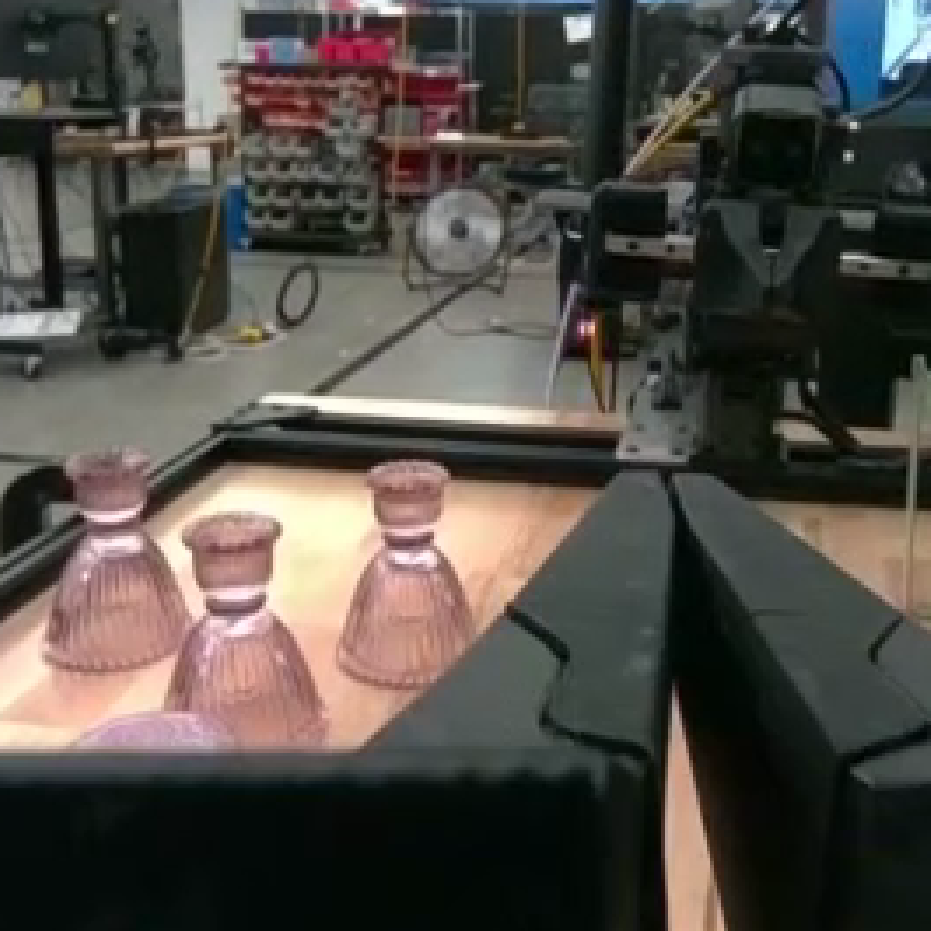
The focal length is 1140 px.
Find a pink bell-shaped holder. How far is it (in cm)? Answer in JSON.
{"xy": [411, 628], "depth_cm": 50.6}
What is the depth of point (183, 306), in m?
3.80
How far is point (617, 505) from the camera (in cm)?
9.7
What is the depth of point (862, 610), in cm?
7.5
